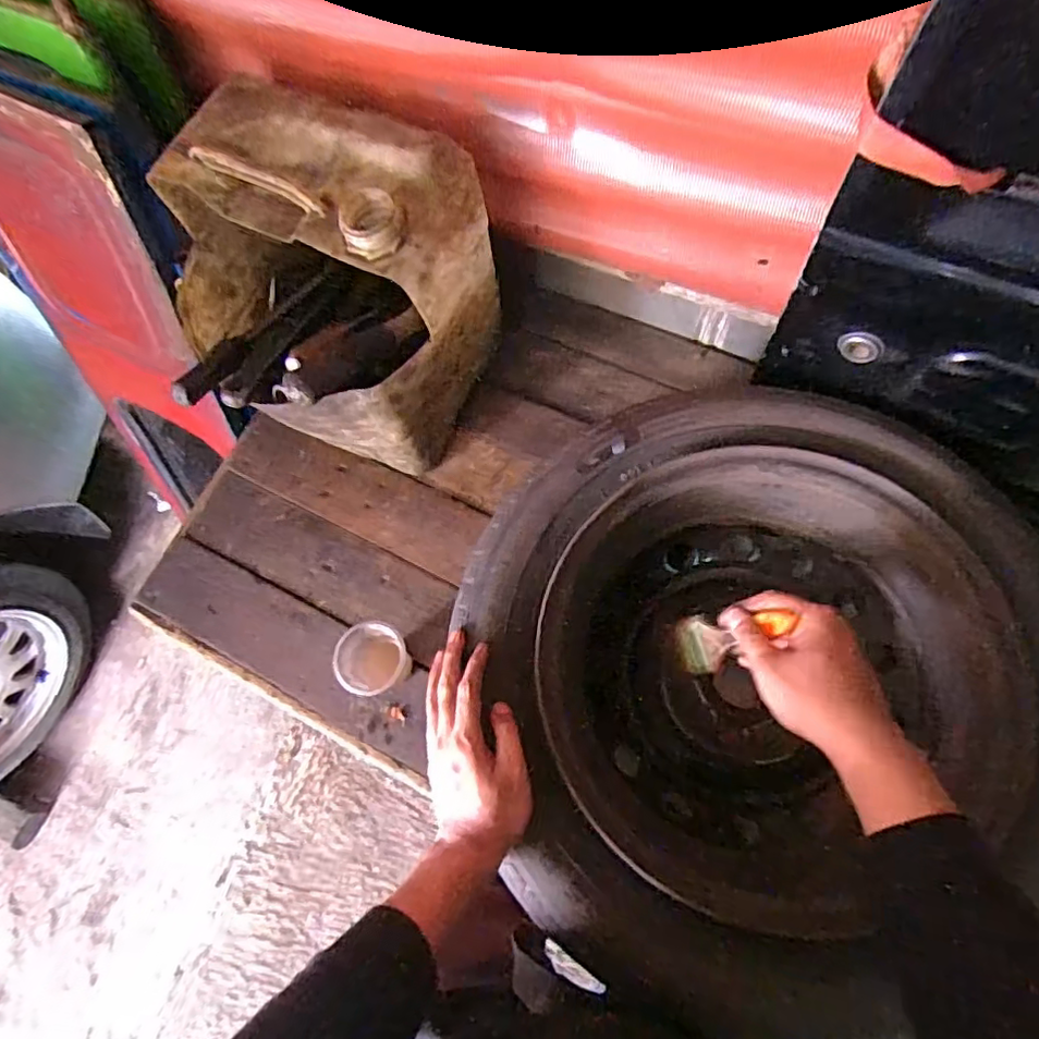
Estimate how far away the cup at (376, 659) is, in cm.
68.0
